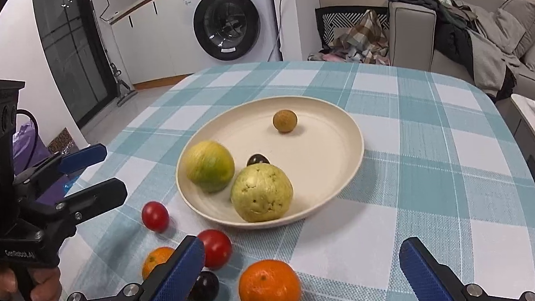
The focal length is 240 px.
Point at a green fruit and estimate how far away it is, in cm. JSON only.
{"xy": [262, 192], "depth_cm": 16.4}
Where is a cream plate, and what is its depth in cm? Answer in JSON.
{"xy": [320, 155], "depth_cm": 25.0}
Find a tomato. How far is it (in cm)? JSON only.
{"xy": [217, 244], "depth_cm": 16.2}
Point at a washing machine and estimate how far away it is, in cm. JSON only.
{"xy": [249, 40], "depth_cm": 120.7}
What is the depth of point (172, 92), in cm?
46.9
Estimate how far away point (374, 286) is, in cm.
15.2
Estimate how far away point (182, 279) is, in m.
0.082
